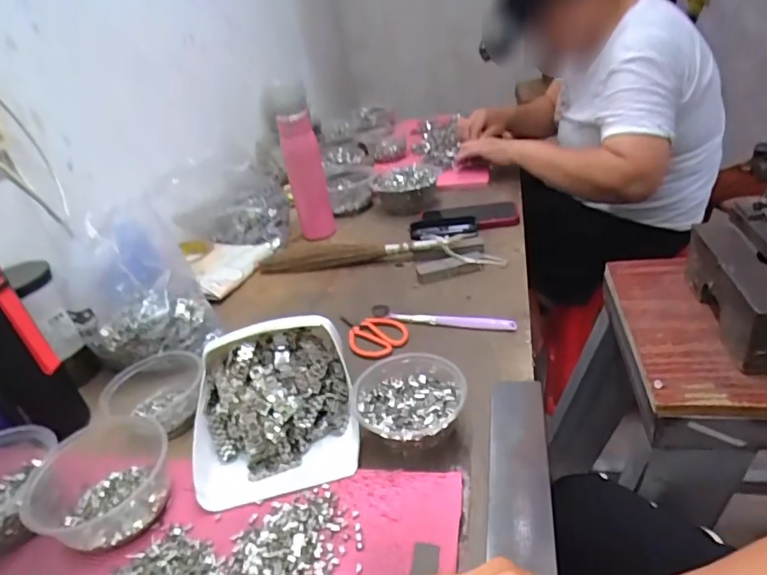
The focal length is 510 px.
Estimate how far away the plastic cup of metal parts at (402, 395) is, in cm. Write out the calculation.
Edges: (351, 398), (466, 398)
True size parallel to the image plane ~ 10.7 cm
Size in pixels = 466 - 351 = 115 px
Distance from the camera = focal length * true size / size in pixels = 510 * 10.7 / 115 = 47.5 cm
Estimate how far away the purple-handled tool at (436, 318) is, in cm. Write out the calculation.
Edges: (372, 311), (517, 327)
True size parallel to the image plane ~ 18.1 cm
Size in pixels = sqrt((517 - 372)**2 + (327 - 311)**2) = 146 px
Distance from the camera = focal length * true size / size in pixels = 510 * 18.1 / 146 = 63.2 cm
